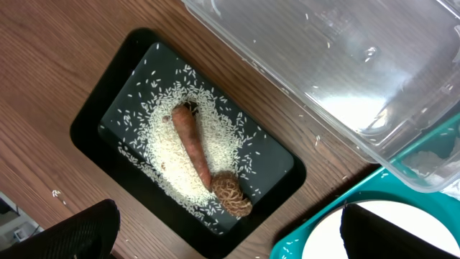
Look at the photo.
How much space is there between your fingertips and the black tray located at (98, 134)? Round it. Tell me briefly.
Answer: Estimated at 0.32 metres.
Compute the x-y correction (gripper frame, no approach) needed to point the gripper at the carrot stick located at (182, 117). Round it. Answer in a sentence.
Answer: Go 0.06 metres to the left and 0.04 metres down.
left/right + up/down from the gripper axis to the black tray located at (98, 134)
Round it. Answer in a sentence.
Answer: The alignment correction needed for the black tray located at (98, 134) in the gripper's frame is 0.20 metres to the left and 0.08 metres down.
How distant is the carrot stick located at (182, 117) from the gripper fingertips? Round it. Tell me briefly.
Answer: 0.22 metres, roughly.
